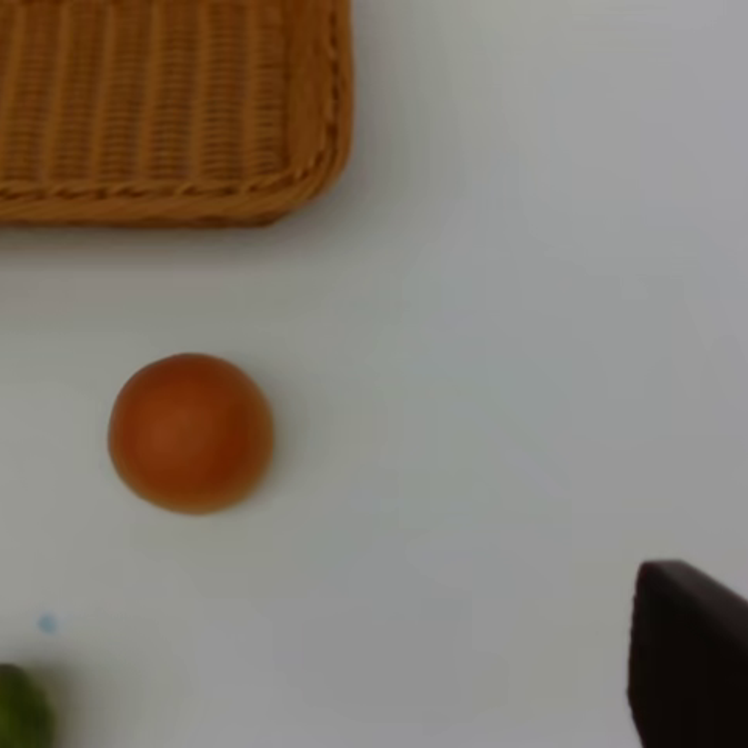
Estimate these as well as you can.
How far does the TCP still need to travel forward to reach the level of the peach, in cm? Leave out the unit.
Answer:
22.3
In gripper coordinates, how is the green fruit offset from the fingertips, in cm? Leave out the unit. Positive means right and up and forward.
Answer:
[-9.6, -16.7, 17.4]
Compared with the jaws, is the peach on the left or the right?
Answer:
left
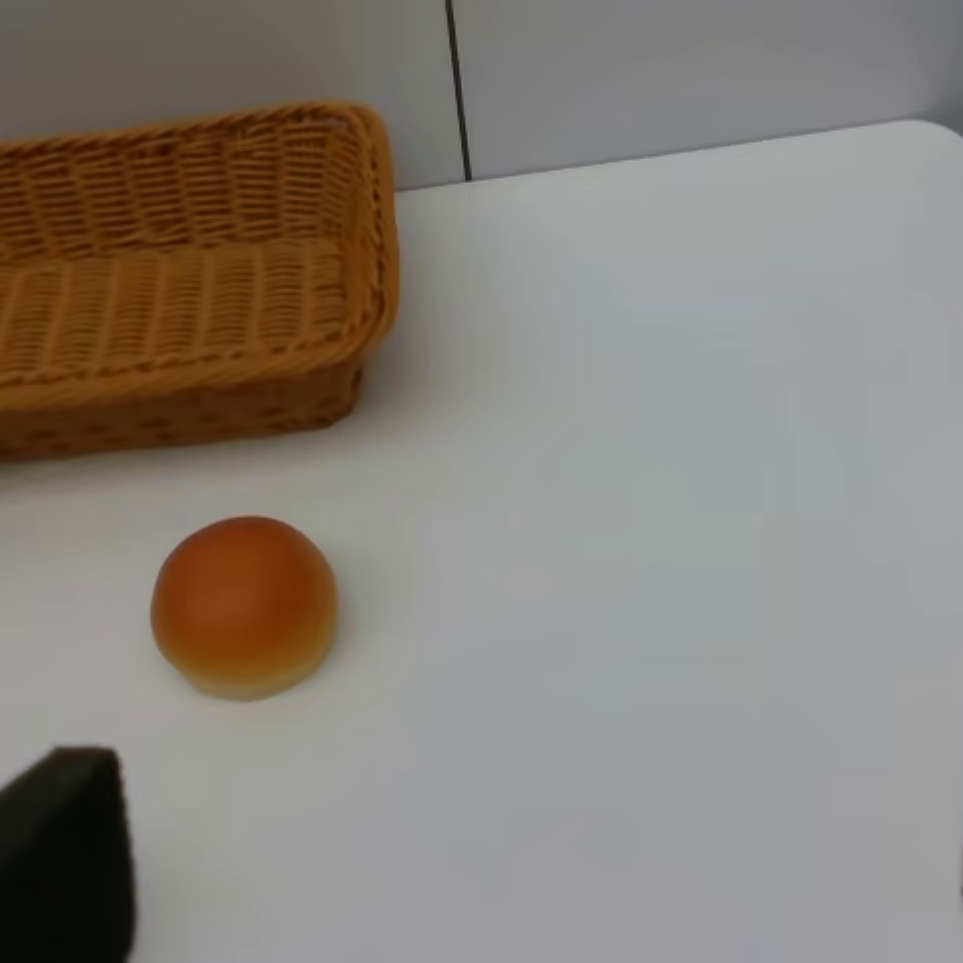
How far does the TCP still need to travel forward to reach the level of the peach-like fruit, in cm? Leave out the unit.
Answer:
27.6
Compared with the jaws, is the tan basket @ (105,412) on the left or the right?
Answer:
left
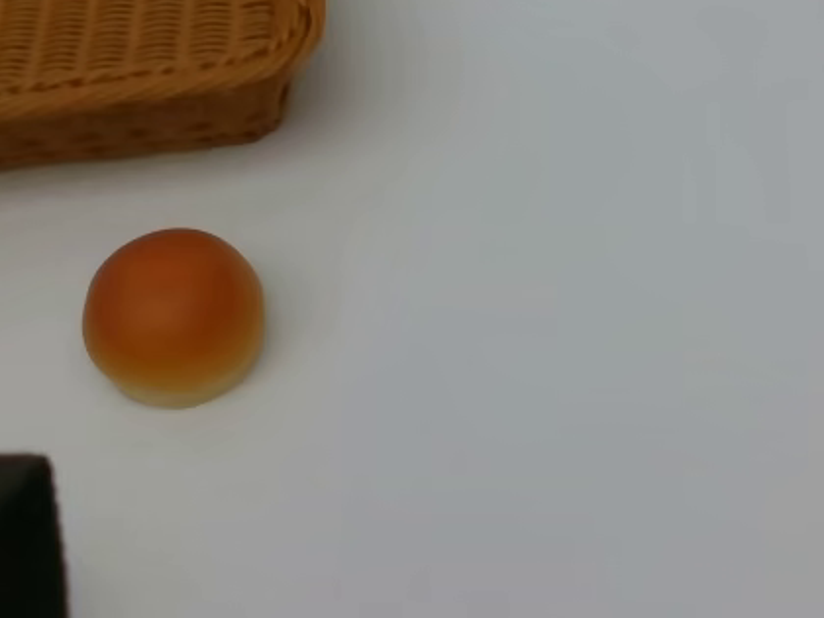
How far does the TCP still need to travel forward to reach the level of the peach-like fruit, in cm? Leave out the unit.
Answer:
27.6
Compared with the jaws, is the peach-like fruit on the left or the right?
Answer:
left
